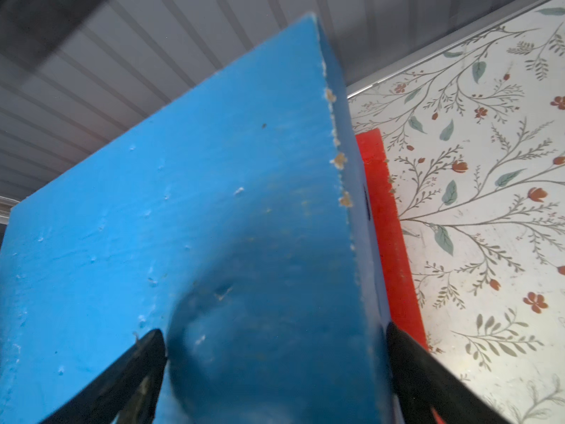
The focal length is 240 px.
> Report the depth value at the surface at (219, 159).
Around 104 mm.
> Which one is less deep in the scene, the surface at (155, 386) or the surface at (118, 130)?
The surface at (155, 386).
> What's the distance to the surface at (238, 399) from the camera position?
Around 84 mm.
> Work out how far the surface at (75, 83) is from the camera's viewpoint.
Around 360 mm.
